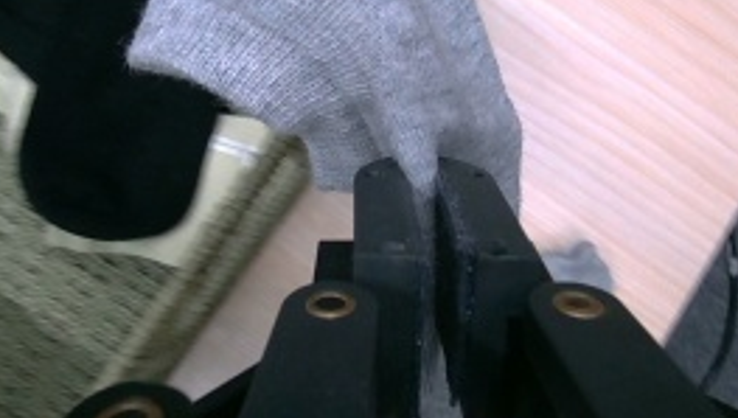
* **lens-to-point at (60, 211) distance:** 0.259m
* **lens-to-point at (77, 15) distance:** 0.271m
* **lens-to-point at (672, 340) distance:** 1.025m
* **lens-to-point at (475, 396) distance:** 0.083m
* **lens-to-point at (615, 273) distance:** 0.314m
